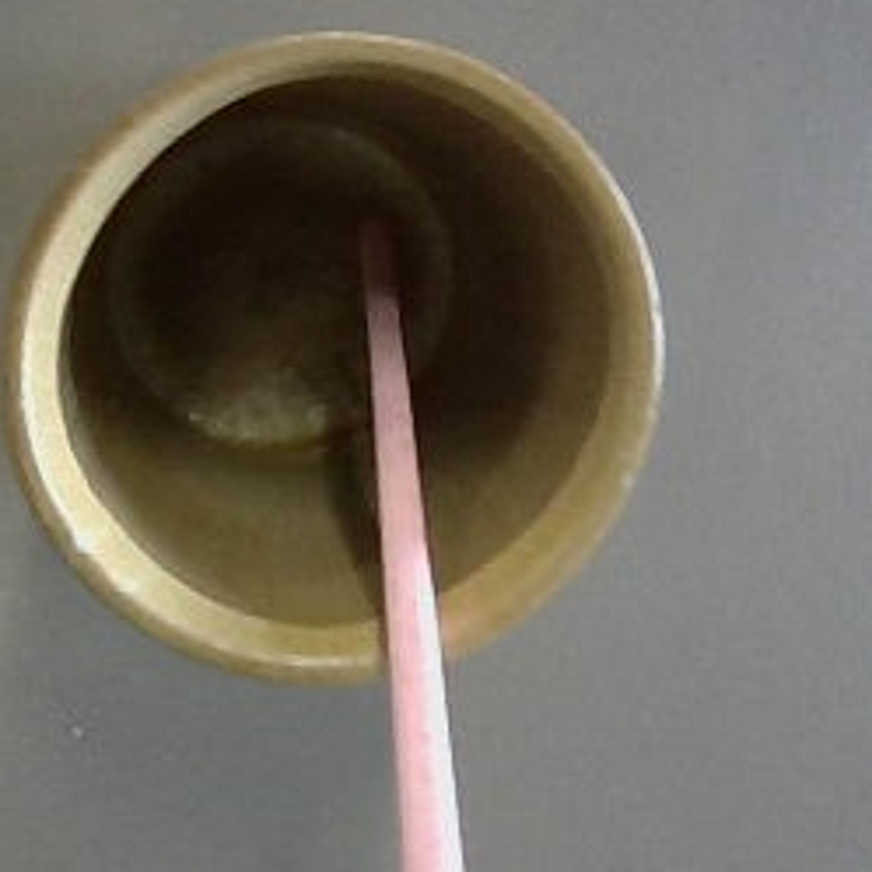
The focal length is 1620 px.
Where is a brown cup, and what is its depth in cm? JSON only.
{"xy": [187, 397], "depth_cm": 30.0}
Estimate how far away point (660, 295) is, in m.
0.339
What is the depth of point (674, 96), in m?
0.335
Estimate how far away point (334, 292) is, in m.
0.302
